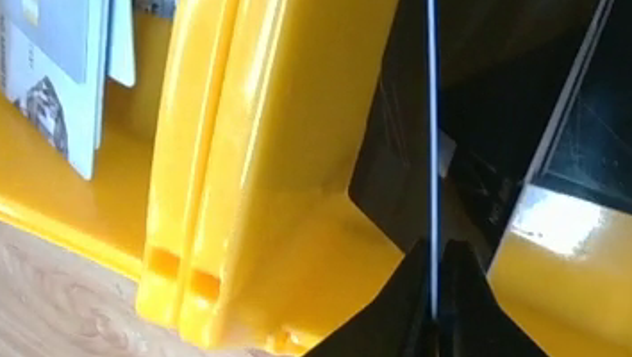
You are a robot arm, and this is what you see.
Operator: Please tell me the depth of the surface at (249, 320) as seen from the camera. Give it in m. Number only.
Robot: 0.185
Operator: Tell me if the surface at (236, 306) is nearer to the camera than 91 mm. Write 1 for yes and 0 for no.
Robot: 0
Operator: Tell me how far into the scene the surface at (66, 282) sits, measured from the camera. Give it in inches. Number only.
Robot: 11.9
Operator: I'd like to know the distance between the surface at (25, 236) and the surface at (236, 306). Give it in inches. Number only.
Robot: 6.0
